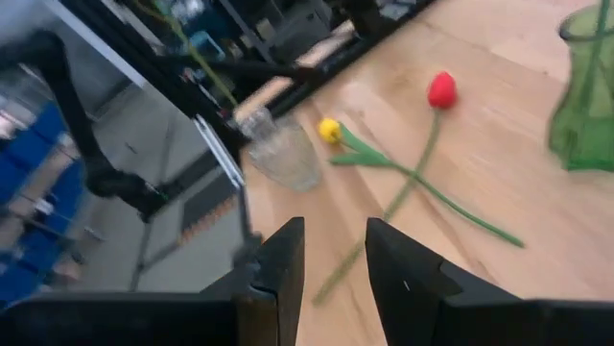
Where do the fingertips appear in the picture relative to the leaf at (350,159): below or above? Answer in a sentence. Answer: The fingertips appear below the leaf at (350,159) in the picture.
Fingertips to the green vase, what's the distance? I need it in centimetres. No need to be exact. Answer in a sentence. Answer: Distance is 25 cm.
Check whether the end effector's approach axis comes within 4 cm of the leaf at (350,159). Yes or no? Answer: no
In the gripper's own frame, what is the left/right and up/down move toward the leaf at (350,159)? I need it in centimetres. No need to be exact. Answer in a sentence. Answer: Move the gripper 5 cm to the right and 8 cm down.
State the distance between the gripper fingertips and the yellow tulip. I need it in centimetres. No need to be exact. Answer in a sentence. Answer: The yellow tulip is 36 cm away.
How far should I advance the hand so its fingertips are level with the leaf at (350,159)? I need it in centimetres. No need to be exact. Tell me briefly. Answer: Looks like 32 cm.
